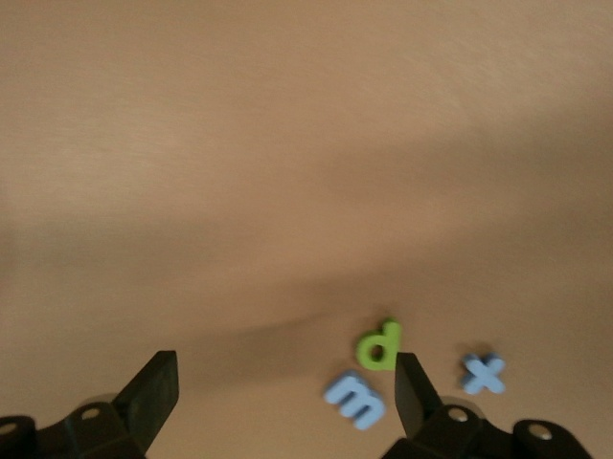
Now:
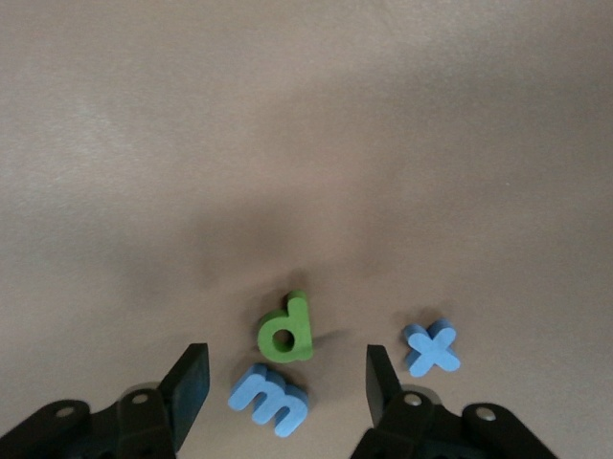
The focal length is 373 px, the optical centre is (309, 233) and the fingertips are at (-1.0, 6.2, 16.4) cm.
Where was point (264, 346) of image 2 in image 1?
[361, 356]
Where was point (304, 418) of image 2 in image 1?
[380, 416]
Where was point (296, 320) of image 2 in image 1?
[388, 339]
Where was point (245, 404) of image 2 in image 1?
[337, 399]
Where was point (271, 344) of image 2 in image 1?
[366, 355]
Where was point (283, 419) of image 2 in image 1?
[364, 415]
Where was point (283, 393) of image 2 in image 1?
[368, 394]
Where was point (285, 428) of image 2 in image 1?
[364, 423]
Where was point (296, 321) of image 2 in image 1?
[388, 340]
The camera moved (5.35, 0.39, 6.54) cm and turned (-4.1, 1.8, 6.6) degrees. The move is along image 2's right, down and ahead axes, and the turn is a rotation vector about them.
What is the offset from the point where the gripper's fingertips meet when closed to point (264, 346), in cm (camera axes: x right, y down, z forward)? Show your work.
In image 1: (361, 356)
Lens distortion: small
Without the rotation = (361, 356) rotated by (4.1, -1.8, -6.6) degrees = (360, 321)
Disparity in x = 360 - 264 = 96 px
Pixels from centre = 360 - 309 = 51 px
Depth = (focal length · move right - pixels from centre · move ahead) / disparity = (373 · 5.35 - 51 · 6.54) / 96 = (1995.55 - 333.54) / 96 = 1662.01 / 96 = 17.3 cm
Right of the camera = (x - centre x) · depth / focal length = (264 - 309) · 17.3 / 373 = -2.1 cm
Down from the camera = (y - centre y) · depth / focal length = (346 - 233) · 17.3 / 373 = 5.2 cm
Offset = (right, down, depth) - fingertips = (-2.1, 5.2, 17.3) - (-1.0, 6.2, 16.4) = (-1.1, -1.0, 0.9) cm
Is that point where the fingertips would close? maybe
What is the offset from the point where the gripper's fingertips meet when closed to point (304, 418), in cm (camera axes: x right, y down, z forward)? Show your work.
In image 1: (380, 416)
Lens distortion: small
Without the rotation = (380, 416) rotated by (4.1, -1.8, -6.6) degrees = (384, 375)
Disparity in x = 384 - 304 = 80 px
Pixels from centre = 384 - 309 = 75 px
Depth = (focal length · move right - pixels from centre · move ahead) / disparity = (373 · 5.35 - 75 · 6.54) / 80 = (1995.55 - 490.5) / 80 = 1505.05 / 80 = 18.8 cm
Right of the camera = (x - centre x) · depth / focal length = (304 - 309) · 18.8 / 373 = -0.3 cm
Down from the camera = (y - centre y) · depth / focal length = (418 - 233) · 18.8 / 373 = 9.3 cm
Offset = (right, down, depth) - fingertips = (-0.3, 9.3, 18.8) - (-1.0, 6.2, 16.4) = (0.7, 3.1, 2.4) cm
Is that point where the fingertips would close? no
